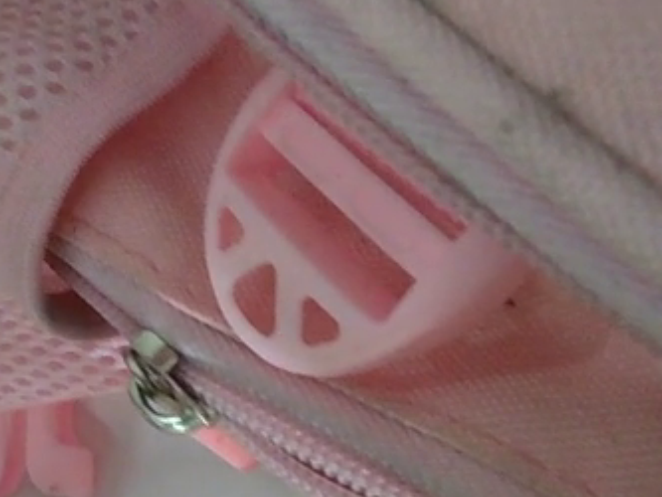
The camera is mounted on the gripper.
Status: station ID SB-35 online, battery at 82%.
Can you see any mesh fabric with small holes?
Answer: Yes, there is mesh fabric with small holes on the left.
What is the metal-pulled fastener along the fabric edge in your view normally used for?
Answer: A zipper is used to open and close a bag or pocket.
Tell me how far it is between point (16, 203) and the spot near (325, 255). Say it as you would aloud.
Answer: Thirty-eight millimetres
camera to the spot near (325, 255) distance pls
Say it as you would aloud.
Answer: Seventy-four millimetres
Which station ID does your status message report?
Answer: SB-35
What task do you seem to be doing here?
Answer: Possibly handling or inspecting a bag
